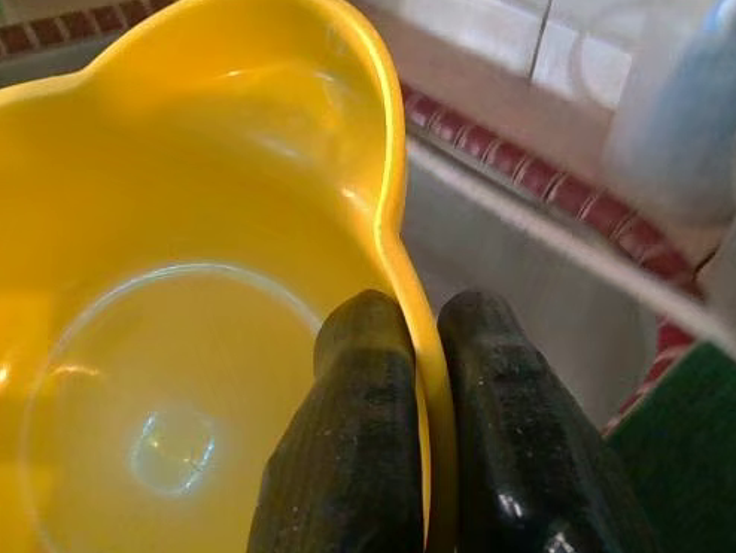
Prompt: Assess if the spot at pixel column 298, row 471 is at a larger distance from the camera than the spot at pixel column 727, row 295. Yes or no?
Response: no

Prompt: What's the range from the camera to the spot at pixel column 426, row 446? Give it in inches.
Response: ~3.0 inches

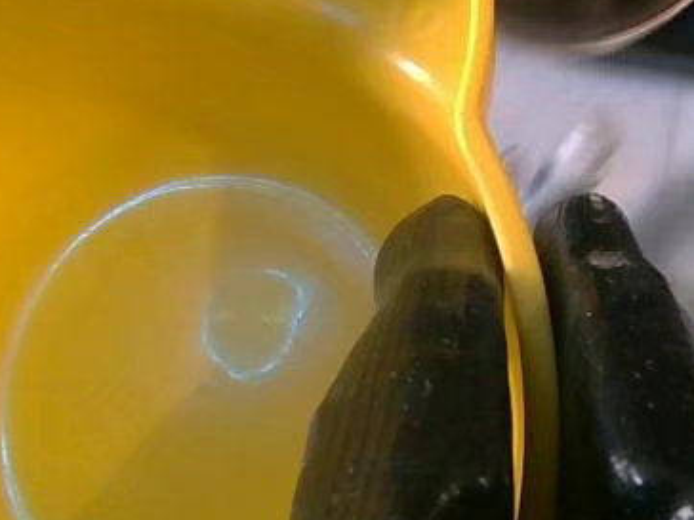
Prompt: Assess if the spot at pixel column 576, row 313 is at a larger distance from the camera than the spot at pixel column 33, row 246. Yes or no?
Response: no

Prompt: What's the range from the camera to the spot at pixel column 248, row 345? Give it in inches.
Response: ~5.6 inches

